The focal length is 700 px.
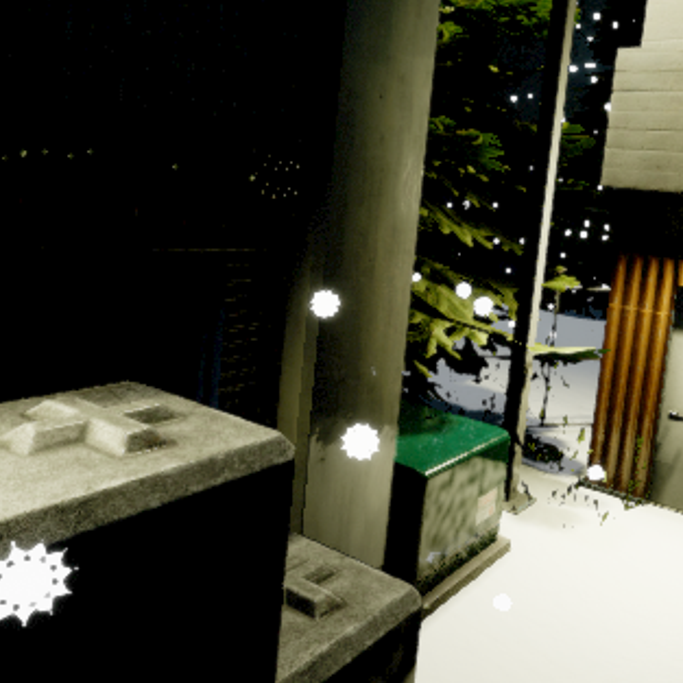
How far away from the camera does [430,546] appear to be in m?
5.24

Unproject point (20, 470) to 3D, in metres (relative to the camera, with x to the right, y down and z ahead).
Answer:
(-0.87, 0.35, 2.16)

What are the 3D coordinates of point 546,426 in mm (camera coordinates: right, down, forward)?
(3032, 1219, 9952)

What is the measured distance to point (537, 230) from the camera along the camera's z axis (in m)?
6.63

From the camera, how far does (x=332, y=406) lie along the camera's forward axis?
4.30 m

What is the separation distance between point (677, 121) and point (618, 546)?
14.2ft

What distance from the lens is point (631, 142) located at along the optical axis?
278 inches

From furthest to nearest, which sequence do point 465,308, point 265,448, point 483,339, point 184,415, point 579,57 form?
1. point 579,57
2. point 465,308
3. point 483,339
4. point 184,415
5. point 265,448

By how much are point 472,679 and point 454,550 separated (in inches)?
44.3

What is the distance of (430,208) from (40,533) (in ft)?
21.1

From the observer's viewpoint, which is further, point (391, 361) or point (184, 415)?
point (391, 361)

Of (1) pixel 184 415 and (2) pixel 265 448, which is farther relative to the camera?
(1) pixel 184 415

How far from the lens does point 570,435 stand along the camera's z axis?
994cm

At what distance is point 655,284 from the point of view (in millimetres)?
7275

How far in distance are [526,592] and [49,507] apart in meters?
4.52

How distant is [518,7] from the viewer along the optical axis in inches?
253

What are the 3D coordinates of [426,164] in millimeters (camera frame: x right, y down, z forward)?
(1024, -2061, 7880)

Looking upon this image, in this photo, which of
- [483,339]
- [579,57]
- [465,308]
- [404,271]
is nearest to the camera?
[404,271]

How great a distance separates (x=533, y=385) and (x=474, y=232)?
5.66 m

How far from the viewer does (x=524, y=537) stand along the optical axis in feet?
21.2

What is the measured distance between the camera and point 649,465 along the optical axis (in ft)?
24.8

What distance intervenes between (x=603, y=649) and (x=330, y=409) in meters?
2.65

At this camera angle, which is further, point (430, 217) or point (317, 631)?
point (430, 217)
